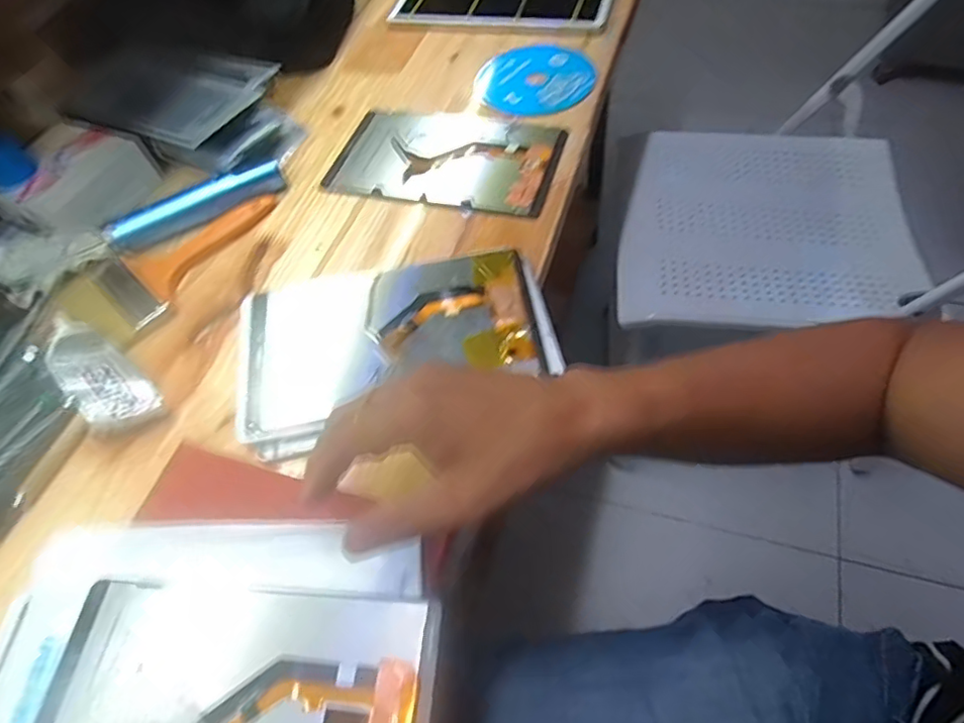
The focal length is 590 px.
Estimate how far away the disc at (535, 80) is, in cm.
59.0
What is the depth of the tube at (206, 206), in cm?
50.2
